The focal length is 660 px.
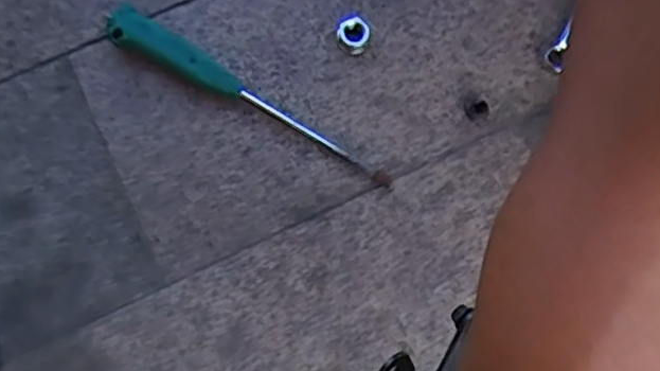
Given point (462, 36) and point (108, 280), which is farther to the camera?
point (462, 36)

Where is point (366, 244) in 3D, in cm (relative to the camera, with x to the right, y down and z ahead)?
(2.7, 4.5, 50.1)

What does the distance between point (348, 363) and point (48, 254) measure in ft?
0.779

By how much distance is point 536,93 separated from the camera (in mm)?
526

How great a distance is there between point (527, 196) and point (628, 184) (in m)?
0.029

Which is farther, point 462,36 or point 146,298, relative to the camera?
point 462,36

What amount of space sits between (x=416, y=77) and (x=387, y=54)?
31 mm

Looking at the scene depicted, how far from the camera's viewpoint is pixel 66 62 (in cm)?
50.7

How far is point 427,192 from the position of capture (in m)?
0.511

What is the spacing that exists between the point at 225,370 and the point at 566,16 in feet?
1.257

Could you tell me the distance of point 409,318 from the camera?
0.493 m

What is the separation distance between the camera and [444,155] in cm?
51.7

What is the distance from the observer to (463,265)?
0.502 metres

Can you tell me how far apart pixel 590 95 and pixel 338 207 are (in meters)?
0.335

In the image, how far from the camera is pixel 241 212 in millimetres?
501

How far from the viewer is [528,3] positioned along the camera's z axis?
540mm

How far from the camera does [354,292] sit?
494mm

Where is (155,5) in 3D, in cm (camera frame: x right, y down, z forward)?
(-14.1, -14.5, 52.1)

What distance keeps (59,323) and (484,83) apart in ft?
1.228

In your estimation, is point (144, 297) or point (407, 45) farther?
point (407, 45)

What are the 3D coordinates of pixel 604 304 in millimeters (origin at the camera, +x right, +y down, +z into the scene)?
(64, 28, 157)
